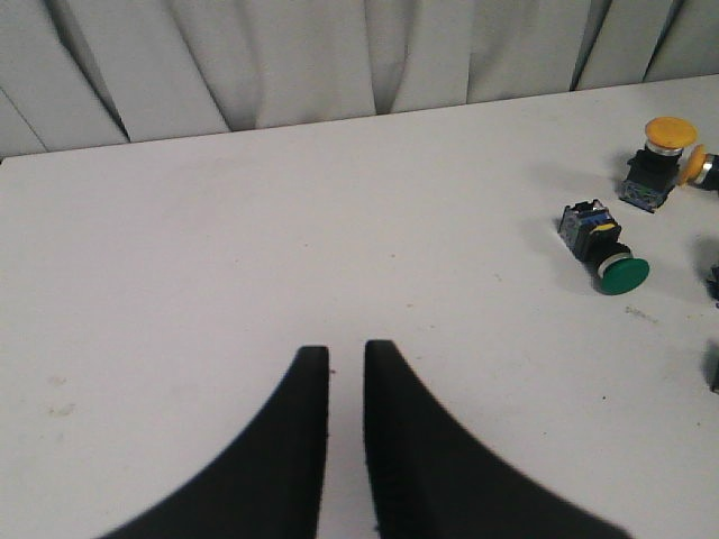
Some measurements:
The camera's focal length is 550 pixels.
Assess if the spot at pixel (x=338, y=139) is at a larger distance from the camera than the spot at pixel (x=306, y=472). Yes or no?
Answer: yes
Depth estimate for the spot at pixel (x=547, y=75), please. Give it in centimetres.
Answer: 60.8cm
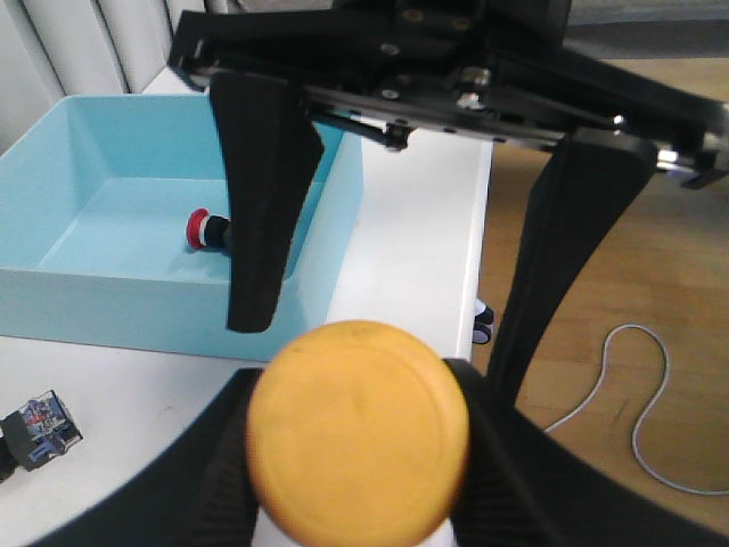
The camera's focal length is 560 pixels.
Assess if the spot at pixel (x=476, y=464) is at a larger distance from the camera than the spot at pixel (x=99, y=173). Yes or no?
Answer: no
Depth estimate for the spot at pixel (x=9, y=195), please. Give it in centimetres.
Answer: 49.6cm
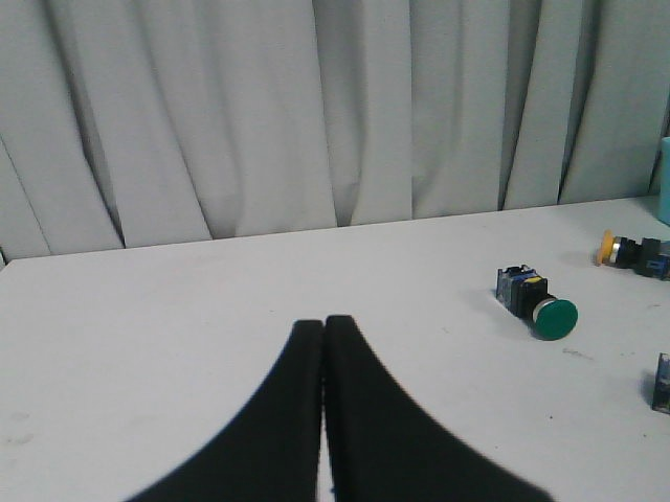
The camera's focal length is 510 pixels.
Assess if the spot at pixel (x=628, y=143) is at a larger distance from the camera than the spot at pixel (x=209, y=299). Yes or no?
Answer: yes
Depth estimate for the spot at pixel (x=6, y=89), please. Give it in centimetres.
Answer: 56.1cm
